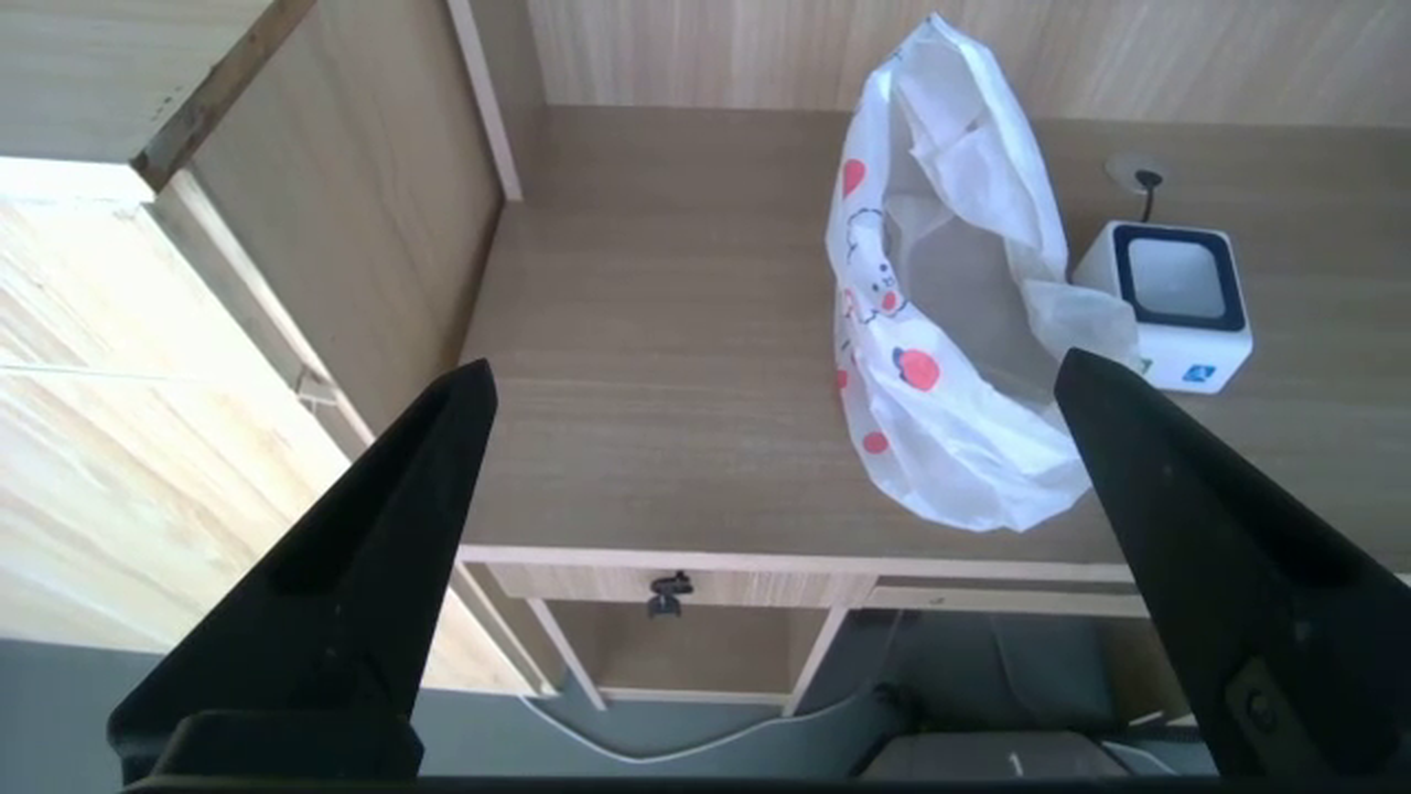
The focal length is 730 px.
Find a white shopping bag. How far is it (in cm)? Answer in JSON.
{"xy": [942, 373], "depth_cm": 41.7}
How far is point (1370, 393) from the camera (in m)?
0.549
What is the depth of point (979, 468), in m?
0.430
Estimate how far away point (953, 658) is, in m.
1.125
